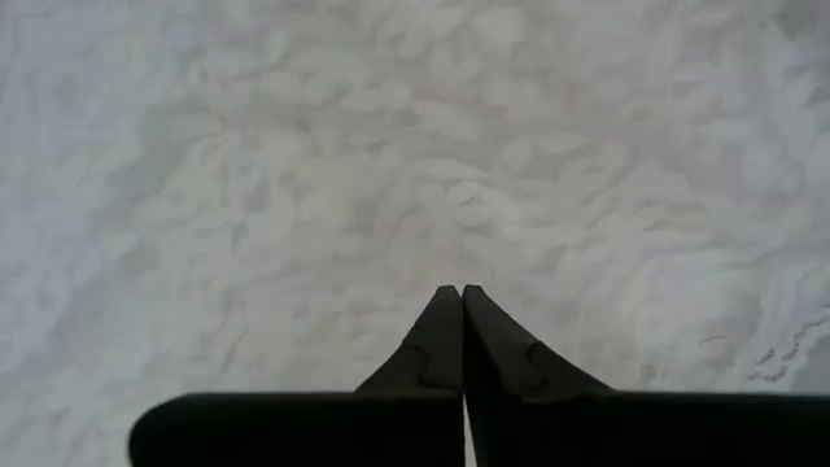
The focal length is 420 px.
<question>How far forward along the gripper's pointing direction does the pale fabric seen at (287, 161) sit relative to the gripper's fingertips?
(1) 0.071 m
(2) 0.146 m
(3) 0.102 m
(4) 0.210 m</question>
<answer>3</answer>
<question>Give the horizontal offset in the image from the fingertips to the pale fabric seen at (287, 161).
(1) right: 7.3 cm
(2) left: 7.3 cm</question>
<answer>2</answer>
